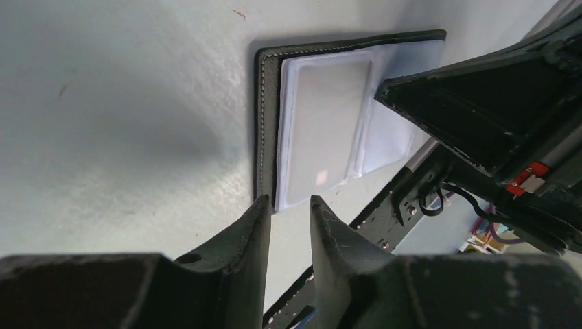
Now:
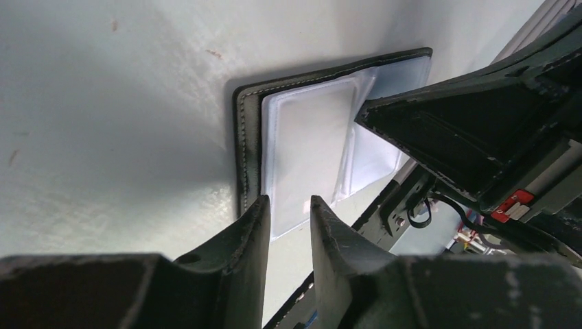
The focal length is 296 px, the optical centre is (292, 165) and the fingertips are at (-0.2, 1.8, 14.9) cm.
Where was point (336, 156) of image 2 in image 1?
[350, 128]
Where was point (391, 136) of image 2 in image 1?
[410, 113]
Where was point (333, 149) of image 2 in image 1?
[347, 120]
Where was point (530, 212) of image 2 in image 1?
[545, 185]
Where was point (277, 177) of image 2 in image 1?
[293, 143]
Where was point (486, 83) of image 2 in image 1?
[505, 58]
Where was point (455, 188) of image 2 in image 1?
[471, 163]
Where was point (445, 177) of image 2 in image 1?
[461, 152]
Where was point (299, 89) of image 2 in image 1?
[317, 56]
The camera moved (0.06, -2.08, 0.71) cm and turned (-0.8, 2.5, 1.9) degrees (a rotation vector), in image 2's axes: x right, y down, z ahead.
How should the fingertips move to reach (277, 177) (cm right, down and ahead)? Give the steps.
Match in image 1: (293, 143)
Lens distortion: small
Corrected for the turn = (293, 143) rotated by (0.8, -2.5, -1.9) degrees = (279, 139)
Shift in y = 139 - 177 = -38 px
Pixels from centre = 139 - 165 = -26 px
Depth = (focal length * move down - pixels from centre * move ahead) / shift = (296 * (-2.08) - (-26) * 0.71) / (-38) = (-615.68 - (-18.46)) / (-38) = -597.22 / (-38) = 15.7 cm
Right of the camera = (x - centre x) * depth / focal length = (277 - 292) * 15.7 / 296 = -0.8 cm
Down from the camera = (y - centre y) * depth / focal length = (177 - 165) * 15.7 / 296 = 0.6 cm
Offset = (right, down, depth) - fingertips = (-0.8, 0.6, 15.7) - (-0.2, 1.8, 14.9) = (-0.6, -1.2, 0.8) cm
Between the fingers? maybe
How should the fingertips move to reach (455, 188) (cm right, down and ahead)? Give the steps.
Match in image 1: (471, 163)
Lens distortion: small
Corrected for the turn = (471, 163) rotated by (0.8, -2.5, -1.9) degrees = (454, 153)
Shift in y = 153 - 188 = -35 px
Pixels from centre = 153 - 165 = -12 px
Depth = (focal length * move down - pixels from centre * move ahead) / shift = (296 * (-2.08) - (-12) * 0.71) / (-35) = (-615.68 - (-8.52)) / (-35) = -607.16 / (-35) = 17.3 cm
Right of the camera = (x - centre x) * depth / focal length = (455 - 292) * 17.3 / 296 = 9.5 cm
Down from the camera = (y - centre y) * depth / focal length = (188 - 165) * 17.3 / 296 = 1.3 cm
Offset = (right, down, depth) - fingertips = (9.5, 1.3, 17.3) - (-0.2, 1.8, 14.9) = (9.7, -0.5, 2.4) cm
Between the fingers? no
